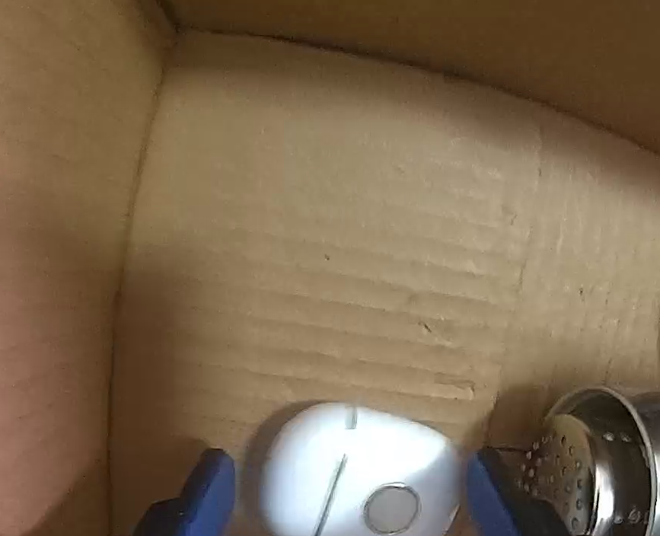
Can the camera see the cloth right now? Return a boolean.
false
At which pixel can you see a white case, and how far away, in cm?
x=361, y=486, 10.1cm
